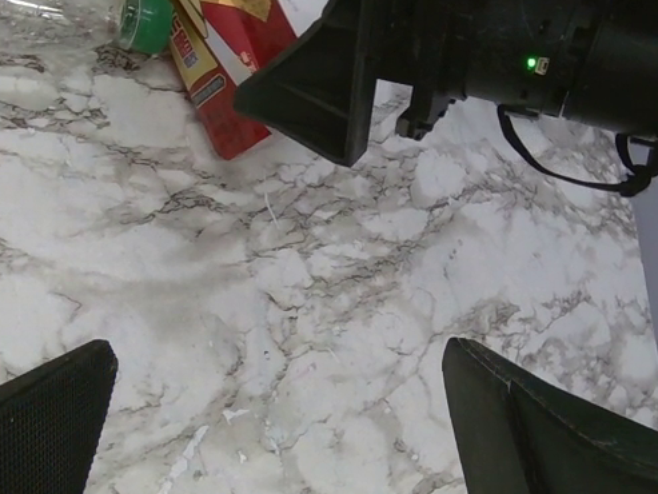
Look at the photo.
depth from camera for the spot at [228, 465]
[A] 0.333 m
[B] 0.072 m
[C] 0.155 m
Answer: A
how far away is the spot at [214, 195] from the spot at [635, 253]
[A] 0.602 m
[B] 1.133 m
Answer: A
Along the camera's depth axis, how much farther is the spot at [155, 382] than the spot at [531, 447]?
[A] 0.082 m
[B] 0.217 m
[C] 0.134 m
Answer: B
Estimate the camera's range to the spot at [491, 183].
[A] 0.561 m
[B] 2.404 m
[C] 1.161 m
Answer: A
